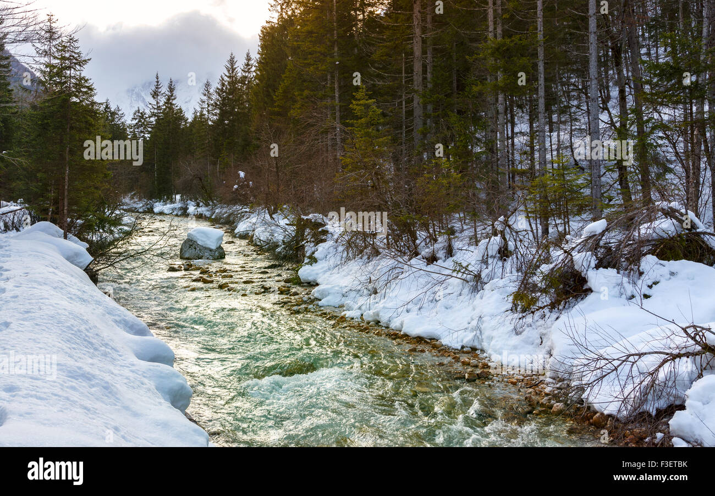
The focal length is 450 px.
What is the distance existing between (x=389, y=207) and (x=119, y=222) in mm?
9664

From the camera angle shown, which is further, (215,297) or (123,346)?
(215,297)

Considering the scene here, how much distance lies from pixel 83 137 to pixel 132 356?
11.9m

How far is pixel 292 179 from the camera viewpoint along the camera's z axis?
22.3 meters

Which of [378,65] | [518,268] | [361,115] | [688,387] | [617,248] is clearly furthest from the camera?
[378,65]

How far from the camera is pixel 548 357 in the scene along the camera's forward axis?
24.2 feet

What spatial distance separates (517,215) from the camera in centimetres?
1168

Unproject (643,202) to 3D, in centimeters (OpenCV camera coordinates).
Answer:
(499, -80, 791)

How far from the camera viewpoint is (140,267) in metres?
17.3

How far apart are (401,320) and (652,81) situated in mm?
8924

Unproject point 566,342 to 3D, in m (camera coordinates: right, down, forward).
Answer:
(3.17, 1.43, 6.89)

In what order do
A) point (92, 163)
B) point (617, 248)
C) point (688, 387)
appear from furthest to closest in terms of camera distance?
point (92, 163), point (617, 248), point (688, 387)

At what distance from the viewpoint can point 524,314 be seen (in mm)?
8367

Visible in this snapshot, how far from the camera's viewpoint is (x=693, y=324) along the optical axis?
5.39 meters

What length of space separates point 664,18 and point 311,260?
84.0 feet

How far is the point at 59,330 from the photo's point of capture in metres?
4.61

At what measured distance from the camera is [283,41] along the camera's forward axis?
38406 mm

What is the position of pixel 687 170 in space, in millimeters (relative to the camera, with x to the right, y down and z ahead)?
(6801, -1605, 9359)

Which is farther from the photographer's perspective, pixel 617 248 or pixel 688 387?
pixel 617 248

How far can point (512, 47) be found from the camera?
1630 cm

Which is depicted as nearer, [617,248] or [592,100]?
[617,248]

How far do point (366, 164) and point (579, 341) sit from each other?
25.7ft

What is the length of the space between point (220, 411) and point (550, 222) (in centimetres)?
1295
